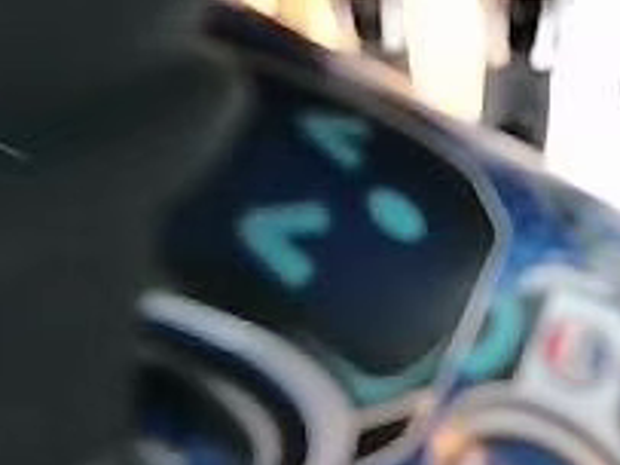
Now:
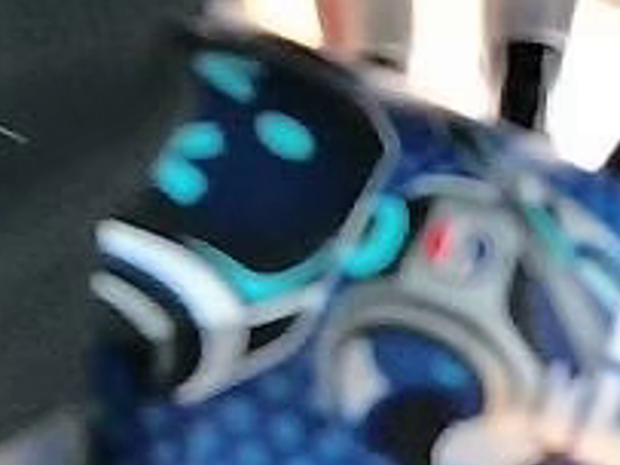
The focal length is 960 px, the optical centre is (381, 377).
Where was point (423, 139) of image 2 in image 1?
moved
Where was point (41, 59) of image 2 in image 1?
on the gripper
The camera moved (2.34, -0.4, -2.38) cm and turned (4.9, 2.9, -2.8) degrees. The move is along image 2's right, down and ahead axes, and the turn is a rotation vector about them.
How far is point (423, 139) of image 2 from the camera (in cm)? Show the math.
Match in image 1: it moved, so can't triangulate
Estimated depth: about 10.1 cm
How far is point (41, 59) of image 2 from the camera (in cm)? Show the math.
Match in image 1: it moves with the camera, so can't triangulate
Estimated depth: about 5.5 cm
